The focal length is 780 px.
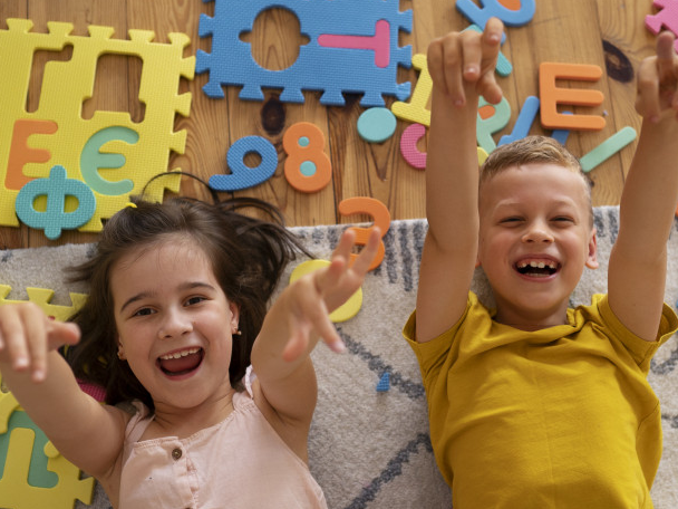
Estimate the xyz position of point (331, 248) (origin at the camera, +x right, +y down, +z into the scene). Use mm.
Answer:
(-11, -10, 1346)

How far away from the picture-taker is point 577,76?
1.42m

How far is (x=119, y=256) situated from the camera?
120cm

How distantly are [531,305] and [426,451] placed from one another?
315 millimetres

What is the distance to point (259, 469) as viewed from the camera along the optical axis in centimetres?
110

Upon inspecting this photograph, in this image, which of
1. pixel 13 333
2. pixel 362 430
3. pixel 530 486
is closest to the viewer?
pixel 13 333

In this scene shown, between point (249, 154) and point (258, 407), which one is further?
point (249, 154)

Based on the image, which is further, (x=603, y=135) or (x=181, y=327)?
(x=603, y=135)

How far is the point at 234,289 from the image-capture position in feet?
4.02

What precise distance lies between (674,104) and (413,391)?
0.62 m

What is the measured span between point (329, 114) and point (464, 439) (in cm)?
63

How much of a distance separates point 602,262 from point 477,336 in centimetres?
33

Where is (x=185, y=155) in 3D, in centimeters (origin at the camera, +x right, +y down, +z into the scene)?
(-26, -17, 140)

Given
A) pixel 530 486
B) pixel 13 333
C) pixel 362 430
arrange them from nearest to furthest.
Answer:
1. pixel 13 333
2. pixel 530 486
3. pixel 362 430

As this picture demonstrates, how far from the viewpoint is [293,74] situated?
1.42 meters

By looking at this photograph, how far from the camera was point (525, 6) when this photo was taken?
1.47 m

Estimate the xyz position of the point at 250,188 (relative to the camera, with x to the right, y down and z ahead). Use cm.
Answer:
(-15, -11, 137)

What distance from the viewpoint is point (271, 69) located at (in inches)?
56.6

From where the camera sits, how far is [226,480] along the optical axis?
42.8 inches

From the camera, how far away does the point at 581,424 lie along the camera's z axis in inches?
42.3

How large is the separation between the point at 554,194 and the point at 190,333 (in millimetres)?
559

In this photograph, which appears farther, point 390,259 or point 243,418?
point 390,259

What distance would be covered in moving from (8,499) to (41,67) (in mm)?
730
